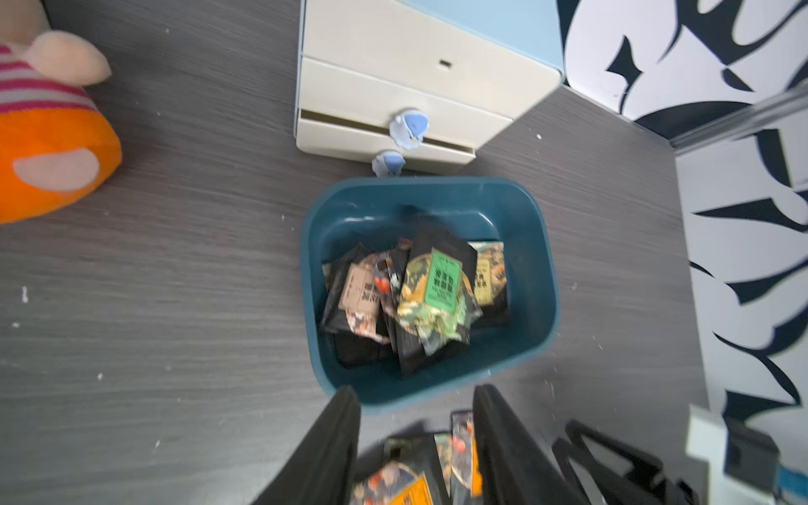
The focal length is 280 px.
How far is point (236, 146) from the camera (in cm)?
25.1
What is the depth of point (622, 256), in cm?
46.7
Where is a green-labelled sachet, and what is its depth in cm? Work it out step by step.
Position in the image: (442, 280)
Endpoints: (439, 308), (449, 257)
Size in the image = √((449 - 439)² + (308 - 257)²) = 52 px
Physical size ≈ 4.6 cm
Distance = focal length · physical size / size in the image = 280 · 4.6 / 52 = 24.8 cm
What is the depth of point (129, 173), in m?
0.22
